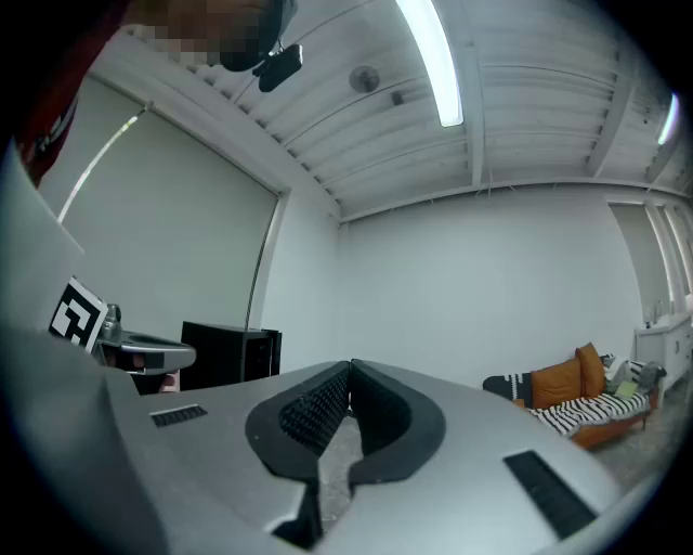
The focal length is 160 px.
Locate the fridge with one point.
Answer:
[230, 352]

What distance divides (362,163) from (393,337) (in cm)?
227.8

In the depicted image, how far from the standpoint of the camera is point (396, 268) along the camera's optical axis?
2.154 metres

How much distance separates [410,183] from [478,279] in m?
1.595

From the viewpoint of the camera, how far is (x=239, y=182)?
1.520 metres

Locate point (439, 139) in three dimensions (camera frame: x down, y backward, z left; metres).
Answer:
(-1.616, -1.389, -1.046)

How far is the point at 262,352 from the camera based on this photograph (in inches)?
36.97

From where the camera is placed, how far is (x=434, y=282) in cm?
184.2

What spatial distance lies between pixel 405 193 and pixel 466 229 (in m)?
0.998

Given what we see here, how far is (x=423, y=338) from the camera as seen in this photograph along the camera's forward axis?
5.634ft

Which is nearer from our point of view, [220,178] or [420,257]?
[220,178]

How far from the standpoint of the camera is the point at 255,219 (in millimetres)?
1694

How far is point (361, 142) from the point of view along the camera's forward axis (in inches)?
62.72

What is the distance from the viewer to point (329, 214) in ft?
8.535

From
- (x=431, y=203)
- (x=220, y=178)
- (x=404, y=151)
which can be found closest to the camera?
(x=220, y=178)

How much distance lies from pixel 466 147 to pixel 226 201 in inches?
111.05

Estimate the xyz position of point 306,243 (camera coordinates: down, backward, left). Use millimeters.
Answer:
(-474, -2090, 550)

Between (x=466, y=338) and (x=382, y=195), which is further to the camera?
(x=382, y=195)
